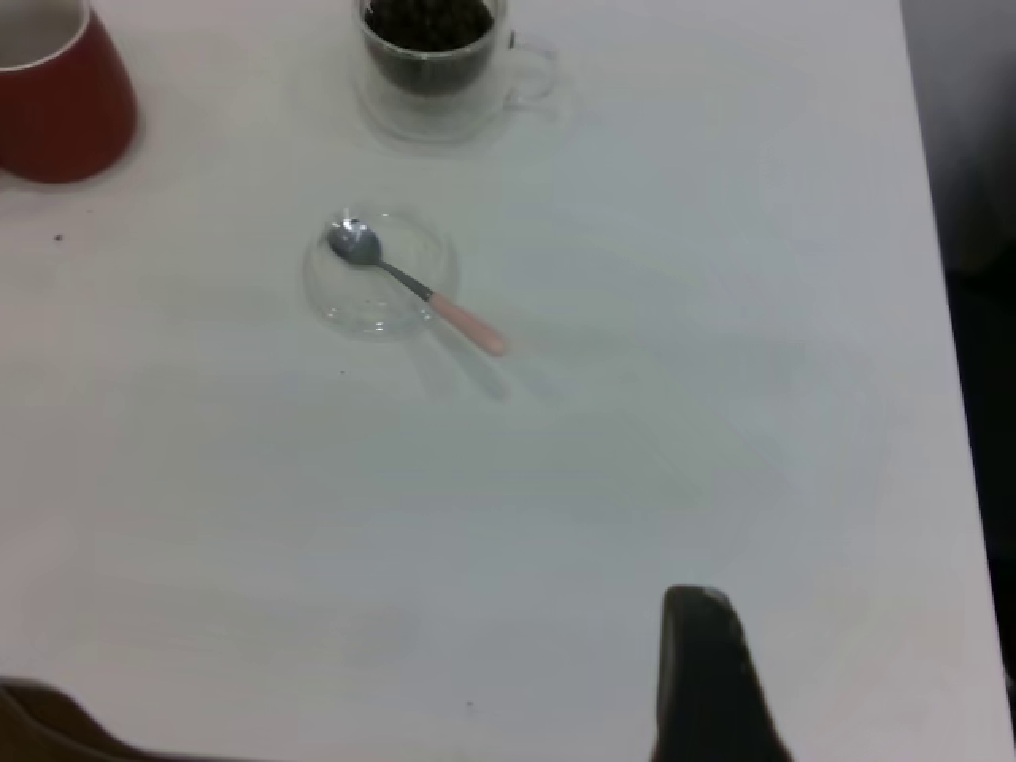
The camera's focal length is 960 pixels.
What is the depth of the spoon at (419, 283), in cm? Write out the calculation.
True size ≈ 12.1 cm
Edges: (330, 226), (502, 337)
Size in pixels = √((502 − 330)² + (337 − 226)²) = 205 px
Depth = focal length × true size / size in pixels = 960 × 12.1 / 205 = 56.7 cm
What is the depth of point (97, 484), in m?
0.48
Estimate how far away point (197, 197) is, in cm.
56.1
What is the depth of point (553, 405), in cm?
51.1
